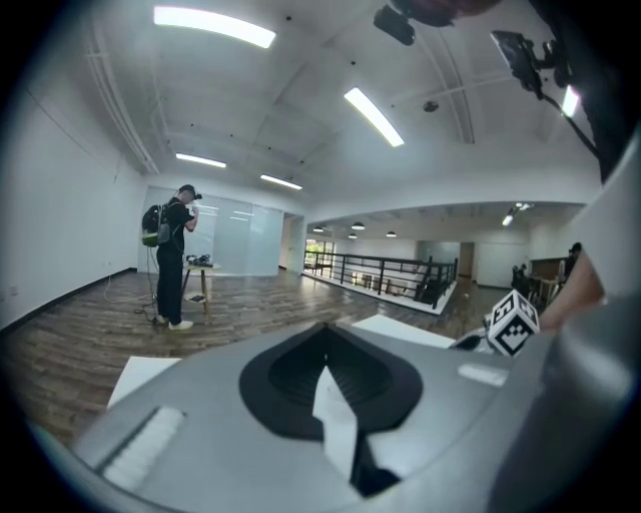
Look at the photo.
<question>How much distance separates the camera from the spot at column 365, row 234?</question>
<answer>534.7 cm</answer>
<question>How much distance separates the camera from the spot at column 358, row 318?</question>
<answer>220.2 cm</answer>
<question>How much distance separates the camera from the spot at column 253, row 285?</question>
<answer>340.9 cm</answer>
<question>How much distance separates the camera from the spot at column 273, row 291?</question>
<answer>319.2 cm</answer>
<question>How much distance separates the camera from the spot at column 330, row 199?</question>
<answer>466.4 cm</answer>
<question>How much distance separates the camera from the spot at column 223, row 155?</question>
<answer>324.6 cm</answer>
